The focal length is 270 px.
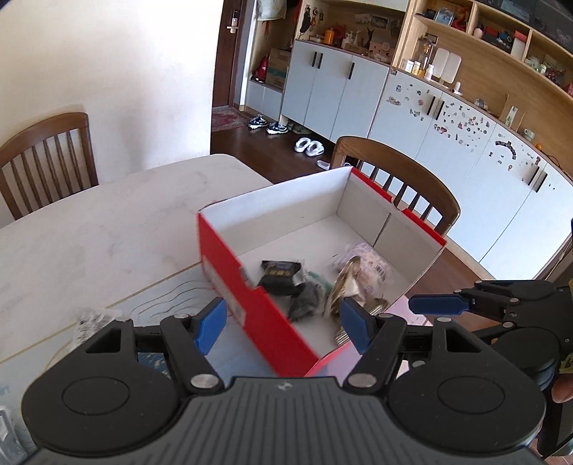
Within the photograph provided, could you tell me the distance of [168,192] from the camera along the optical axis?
0.476 m

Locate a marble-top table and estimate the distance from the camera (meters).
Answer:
[107, 222], 0.396 meters

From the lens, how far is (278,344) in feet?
0.804

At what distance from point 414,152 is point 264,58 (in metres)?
1.843

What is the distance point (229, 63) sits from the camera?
8.377 ft

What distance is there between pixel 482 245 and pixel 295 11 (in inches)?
107.11

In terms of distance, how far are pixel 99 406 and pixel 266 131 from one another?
2.766 meters

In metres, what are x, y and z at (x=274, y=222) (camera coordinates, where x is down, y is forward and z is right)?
(-0.024, 0.405, -0.015)

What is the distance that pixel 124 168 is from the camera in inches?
41.23

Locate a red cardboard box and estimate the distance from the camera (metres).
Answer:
(258, 304), 0.248 metres

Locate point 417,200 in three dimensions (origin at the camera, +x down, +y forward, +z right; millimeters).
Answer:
(-117, 758, 413)

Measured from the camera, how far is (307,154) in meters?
2.324

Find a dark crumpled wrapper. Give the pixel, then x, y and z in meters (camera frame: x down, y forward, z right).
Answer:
[306,299], at (0.075, 0.322, 0.027)

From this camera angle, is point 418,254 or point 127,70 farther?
point 127,70

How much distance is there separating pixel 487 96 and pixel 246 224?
1.995m

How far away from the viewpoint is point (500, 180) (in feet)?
4.094

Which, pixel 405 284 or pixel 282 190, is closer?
pixel 282 190

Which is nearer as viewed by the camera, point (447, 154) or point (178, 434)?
point (178, 434)

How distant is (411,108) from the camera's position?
1.537 meters

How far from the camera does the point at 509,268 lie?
1373 mm
